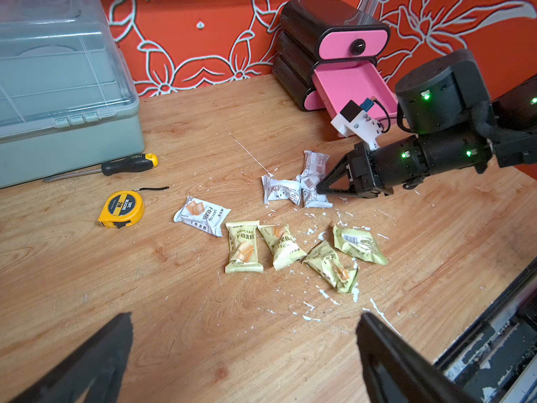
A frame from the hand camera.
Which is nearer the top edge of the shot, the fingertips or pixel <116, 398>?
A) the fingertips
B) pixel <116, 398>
A
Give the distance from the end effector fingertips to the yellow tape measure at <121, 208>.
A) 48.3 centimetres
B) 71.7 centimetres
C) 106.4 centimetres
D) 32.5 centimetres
D
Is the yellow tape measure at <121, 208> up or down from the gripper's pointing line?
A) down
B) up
A
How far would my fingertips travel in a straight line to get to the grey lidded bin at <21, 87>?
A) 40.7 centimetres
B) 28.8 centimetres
A
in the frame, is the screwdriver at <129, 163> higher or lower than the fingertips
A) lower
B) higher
B
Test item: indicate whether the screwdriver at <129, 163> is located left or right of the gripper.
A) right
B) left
B
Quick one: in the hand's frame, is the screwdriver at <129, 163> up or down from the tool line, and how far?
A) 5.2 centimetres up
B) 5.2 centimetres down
B
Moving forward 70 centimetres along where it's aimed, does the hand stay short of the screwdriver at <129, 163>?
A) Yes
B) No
B
